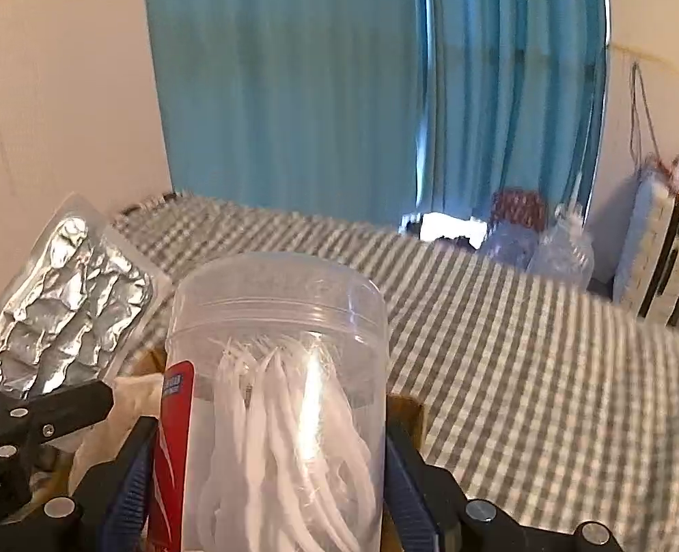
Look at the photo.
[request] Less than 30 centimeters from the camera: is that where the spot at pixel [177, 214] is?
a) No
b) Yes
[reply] a
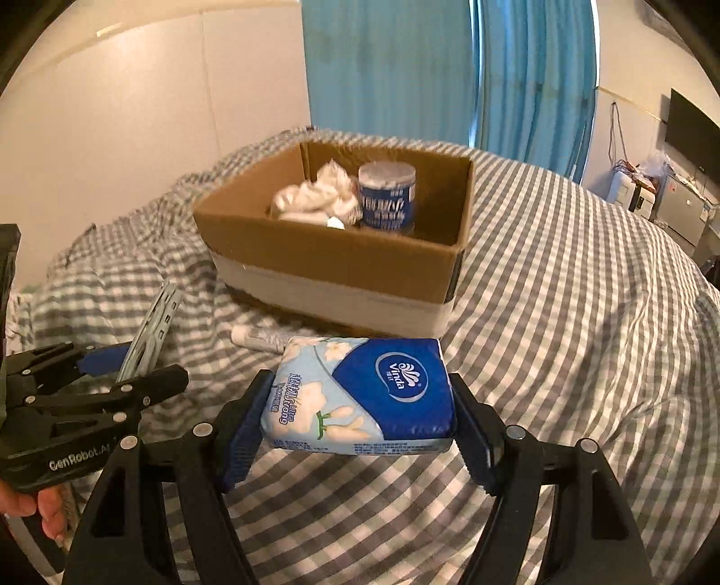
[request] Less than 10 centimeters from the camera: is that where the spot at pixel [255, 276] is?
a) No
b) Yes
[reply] a
